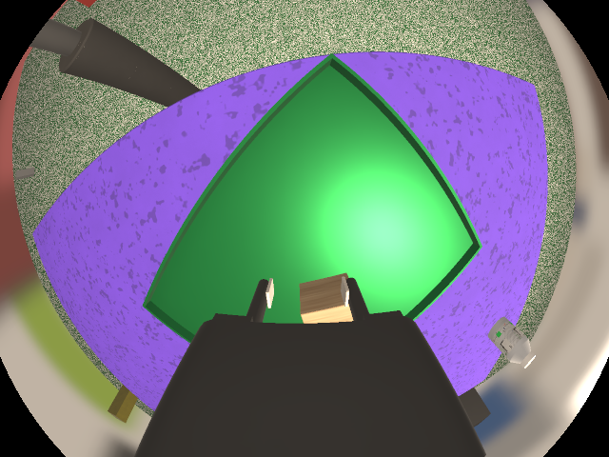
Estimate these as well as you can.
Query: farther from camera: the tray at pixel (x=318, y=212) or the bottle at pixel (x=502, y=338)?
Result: bottle
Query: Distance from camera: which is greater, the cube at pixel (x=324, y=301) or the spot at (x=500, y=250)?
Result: spot at (x=500, y=250)
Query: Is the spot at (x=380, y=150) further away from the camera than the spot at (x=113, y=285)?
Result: No
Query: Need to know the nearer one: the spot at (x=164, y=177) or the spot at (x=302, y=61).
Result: spot at (x=302, y=61)
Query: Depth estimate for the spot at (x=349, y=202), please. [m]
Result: 0.160
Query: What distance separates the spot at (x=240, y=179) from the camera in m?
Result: 0.151
